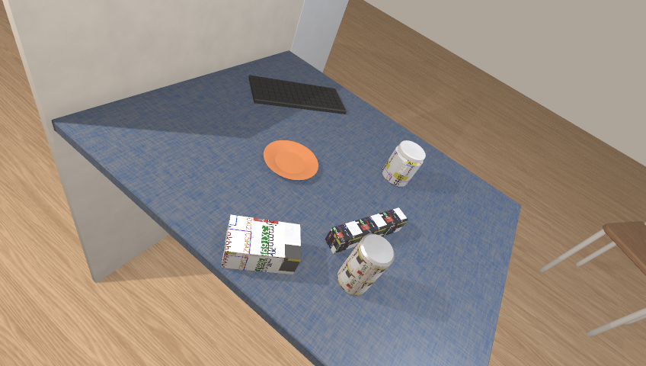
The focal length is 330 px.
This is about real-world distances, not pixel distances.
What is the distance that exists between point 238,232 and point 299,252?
0.113m

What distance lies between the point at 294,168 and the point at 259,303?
0.354m

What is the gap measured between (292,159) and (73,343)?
3.014ft

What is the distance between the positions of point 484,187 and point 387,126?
367mm

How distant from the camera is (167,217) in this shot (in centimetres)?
61.8

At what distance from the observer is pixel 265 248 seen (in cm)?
57.6

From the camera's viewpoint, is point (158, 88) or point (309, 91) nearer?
point (158, 88)

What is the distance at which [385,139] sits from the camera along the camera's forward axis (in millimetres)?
1057

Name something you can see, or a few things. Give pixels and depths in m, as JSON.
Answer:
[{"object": "can", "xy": [365, 264], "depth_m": 0.564}, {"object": "keyboard", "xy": [295, 95], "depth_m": 1.022}, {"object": "box", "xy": [364, 226], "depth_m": 0.703}, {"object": "plate", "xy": [290, 159], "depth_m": 0.835}]

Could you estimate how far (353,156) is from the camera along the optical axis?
93.7 cm

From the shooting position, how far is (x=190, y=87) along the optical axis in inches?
35.65

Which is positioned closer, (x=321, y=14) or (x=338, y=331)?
(x=338, y=331)

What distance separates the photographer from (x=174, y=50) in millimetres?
828

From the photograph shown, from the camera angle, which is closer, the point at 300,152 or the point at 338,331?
the point at 338,331

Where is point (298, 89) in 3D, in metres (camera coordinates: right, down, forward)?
(-0.079, -0.299, 1.053)

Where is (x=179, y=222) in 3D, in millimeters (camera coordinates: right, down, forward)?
(-271, 74, 620)

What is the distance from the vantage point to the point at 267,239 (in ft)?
1.931

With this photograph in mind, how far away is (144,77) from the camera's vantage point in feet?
2.633
